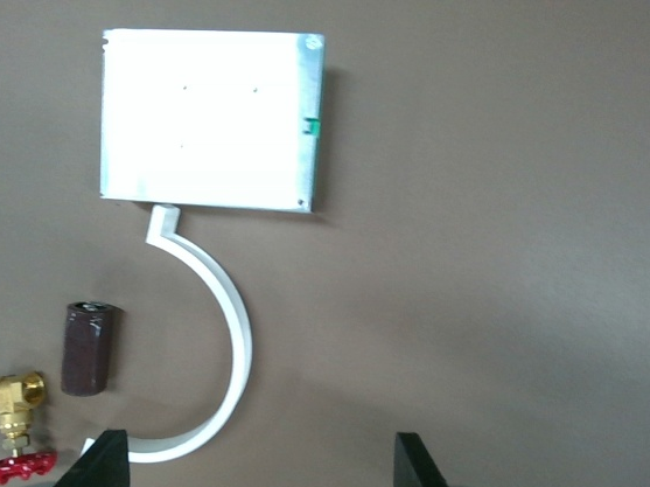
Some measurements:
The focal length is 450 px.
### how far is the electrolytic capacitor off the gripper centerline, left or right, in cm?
Left by 12.6 cm

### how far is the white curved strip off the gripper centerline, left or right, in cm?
Left by 2.1 cm

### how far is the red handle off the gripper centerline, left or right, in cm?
Left by 17.9 cm

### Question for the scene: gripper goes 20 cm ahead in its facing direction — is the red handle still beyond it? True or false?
False

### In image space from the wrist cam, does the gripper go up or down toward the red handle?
Down

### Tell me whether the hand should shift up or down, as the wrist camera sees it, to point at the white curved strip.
Up

